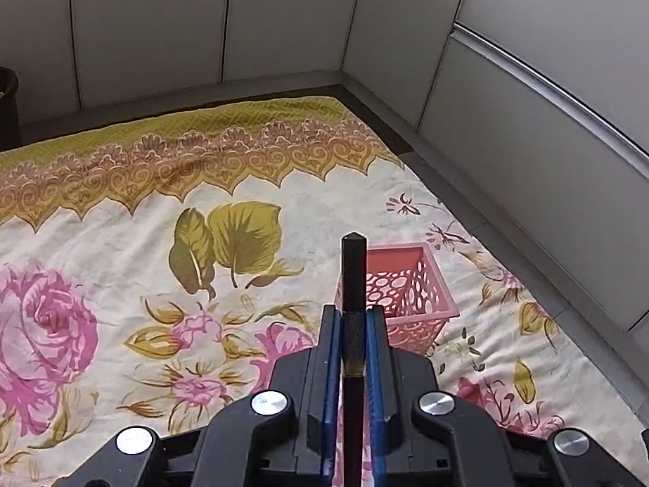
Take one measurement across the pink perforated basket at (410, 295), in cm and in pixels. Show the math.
Real span ≈ 9.1 cm
Edges: (385, 245), (431, 345)
Span in the image = √((431 - 385)² + (345 - 245)²) = 110 px
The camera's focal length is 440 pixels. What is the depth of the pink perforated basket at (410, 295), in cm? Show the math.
Distance from the camera = focal length · real span / span in the image = 440 · 9.1 / 110 = 36.4 cm
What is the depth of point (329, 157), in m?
0.590
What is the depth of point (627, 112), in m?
0.659
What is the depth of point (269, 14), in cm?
107.4
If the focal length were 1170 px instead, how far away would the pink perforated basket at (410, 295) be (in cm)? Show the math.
Distance from the camera = focal length · real span / span in the image = 1170 · 9.1 / 110 = 96.8 cm
